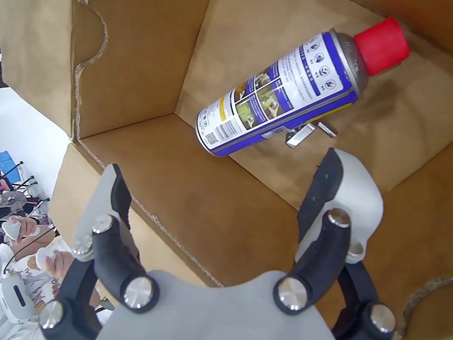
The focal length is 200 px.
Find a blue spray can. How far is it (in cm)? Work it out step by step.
Location: (282, 88)
Opposite edges: (206, 150), (400, 28)
Size in pixels = √((400 − 206)² + (150 − 28)²) = 229 px
Actual size ≈ 19.6 cm
Distance = focal length × actual size / size in pixels = 200 × 19.6 / 229 = 17.1 cm
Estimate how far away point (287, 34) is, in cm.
20.3
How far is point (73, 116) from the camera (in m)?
0.20
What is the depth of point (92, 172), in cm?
19.7
